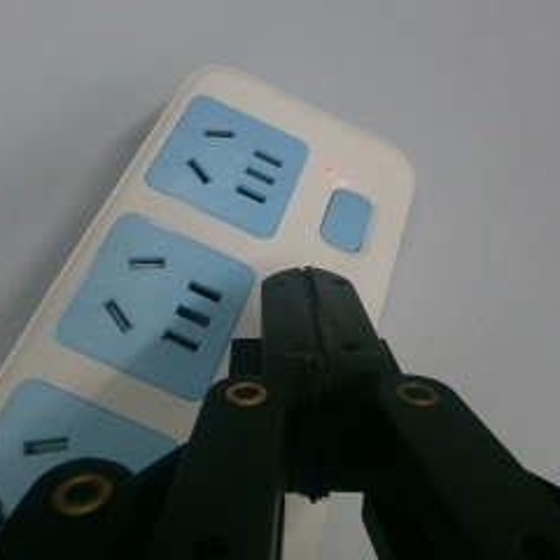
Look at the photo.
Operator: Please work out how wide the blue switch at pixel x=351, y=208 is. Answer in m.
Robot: Around 0.011 m across.
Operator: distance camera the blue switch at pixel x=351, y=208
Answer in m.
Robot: Estimated at 0.133 m.
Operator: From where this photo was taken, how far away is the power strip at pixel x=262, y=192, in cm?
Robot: It's about 12.8 cm away.
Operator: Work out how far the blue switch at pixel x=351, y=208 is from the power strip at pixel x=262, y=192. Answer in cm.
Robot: Best guess: 2.4 cm.
